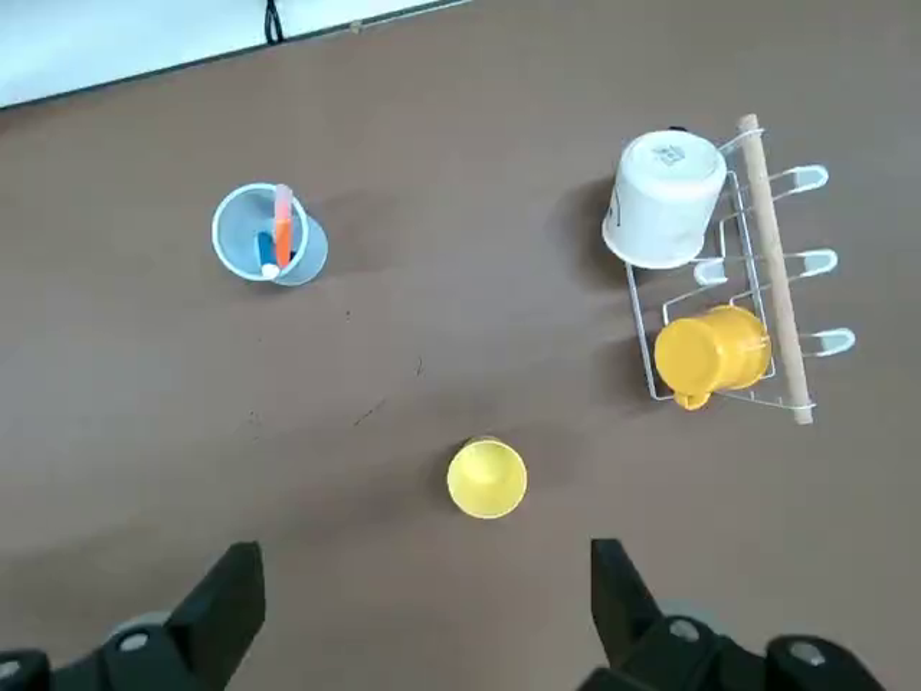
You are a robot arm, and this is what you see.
Report the distance the white mug at 669,180 lies ahead of the fingertips along the gripper's heading. (in cm)
Answer:
31.0
Tool tip moves 70 centimetres along its heading. Still short of the yellow IKEA cup at 487,474 afterwards? Reply YES or NO.
Answer:
NO
Left or right of the gripper: the yellow IKEA cup at 487,474?
Answer:
right
I need to point straight at the white mug at 669,180. How much left/right, how much up/down (cm)? Positive means right and down.
Answer:
17.4, -15.4
